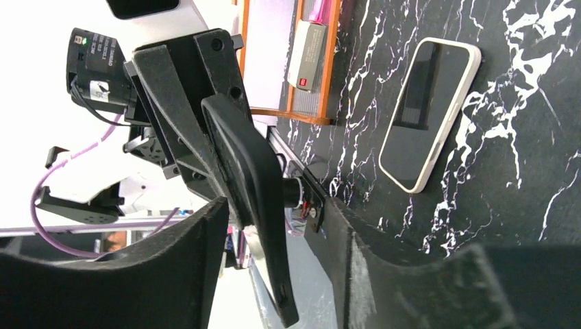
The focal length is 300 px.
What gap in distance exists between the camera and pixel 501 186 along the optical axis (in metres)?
0.235

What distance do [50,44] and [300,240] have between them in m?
0.674

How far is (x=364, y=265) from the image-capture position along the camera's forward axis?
2.44 inches

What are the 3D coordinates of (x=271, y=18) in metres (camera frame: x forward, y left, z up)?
(0.743, 0.049, 0.374)

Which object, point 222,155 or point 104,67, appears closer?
point 222,155

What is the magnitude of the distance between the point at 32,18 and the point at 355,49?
653 millimetres

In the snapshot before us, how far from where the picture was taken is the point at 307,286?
0.585 metres

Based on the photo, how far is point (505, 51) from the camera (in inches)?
9.24

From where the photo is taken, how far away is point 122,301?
5.1cm

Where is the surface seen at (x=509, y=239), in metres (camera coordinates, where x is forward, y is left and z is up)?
(0.228, -0.169, -0.056)

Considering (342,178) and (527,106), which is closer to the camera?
(527,106)

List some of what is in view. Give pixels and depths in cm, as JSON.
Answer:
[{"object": "phone", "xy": [425, 103], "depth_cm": 29.8}]

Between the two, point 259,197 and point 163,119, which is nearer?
point 259,197

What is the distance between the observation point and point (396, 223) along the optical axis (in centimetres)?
35.1

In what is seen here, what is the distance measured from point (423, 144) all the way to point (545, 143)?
102 mm

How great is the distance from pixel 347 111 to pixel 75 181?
0.403 metres

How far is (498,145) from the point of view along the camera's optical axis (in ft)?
0.781

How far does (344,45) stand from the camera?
1.564ft
